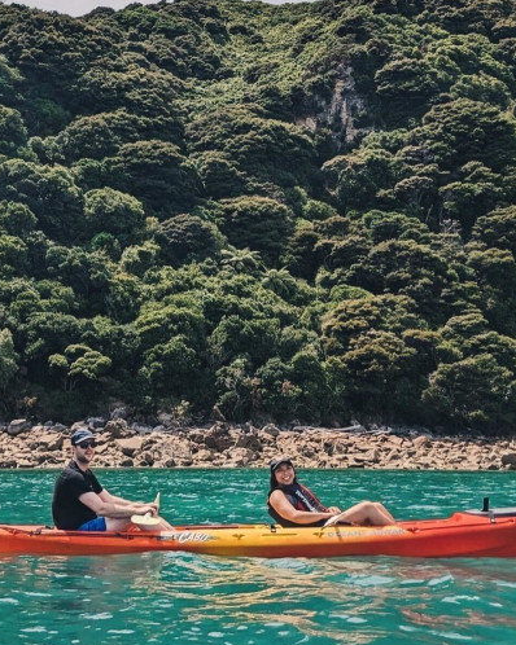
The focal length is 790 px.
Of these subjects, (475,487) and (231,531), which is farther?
(475,487)

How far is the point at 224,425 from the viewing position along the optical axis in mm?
37575

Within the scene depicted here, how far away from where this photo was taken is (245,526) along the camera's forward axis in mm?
10084

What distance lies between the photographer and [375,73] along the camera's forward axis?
237 feet

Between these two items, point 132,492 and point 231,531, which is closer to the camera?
point 231,531

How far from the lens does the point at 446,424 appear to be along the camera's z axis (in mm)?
42470

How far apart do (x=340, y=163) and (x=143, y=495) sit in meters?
50.7

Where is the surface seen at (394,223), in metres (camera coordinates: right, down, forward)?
(9.91, -7.20, 57.21)

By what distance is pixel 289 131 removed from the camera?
67146mm

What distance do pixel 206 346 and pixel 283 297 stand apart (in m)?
10.5

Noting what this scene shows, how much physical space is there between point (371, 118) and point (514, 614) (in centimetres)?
6837

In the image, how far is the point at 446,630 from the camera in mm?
6141

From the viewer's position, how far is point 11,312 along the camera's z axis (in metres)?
41.3

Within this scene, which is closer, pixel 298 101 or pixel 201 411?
pixel 201 411

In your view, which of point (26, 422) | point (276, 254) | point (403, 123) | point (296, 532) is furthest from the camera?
point (403, 123)

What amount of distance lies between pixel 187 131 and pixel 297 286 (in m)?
23.9

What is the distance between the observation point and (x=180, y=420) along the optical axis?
126ft

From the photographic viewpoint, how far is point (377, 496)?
18.4 metres

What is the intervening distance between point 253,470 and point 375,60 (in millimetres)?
54204

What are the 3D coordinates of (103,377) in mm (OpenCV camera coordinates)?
(-7736, 2739, 39497)

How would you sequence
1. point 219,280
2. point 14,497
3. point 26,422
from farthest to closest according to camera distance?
1. point 219,280
2. point 26,422
3. point 14,497

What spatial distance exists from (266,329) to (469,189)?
84.0 ft

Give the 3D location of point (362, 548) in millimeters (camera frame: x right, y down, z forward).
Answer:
(1227, 2657, 9456)
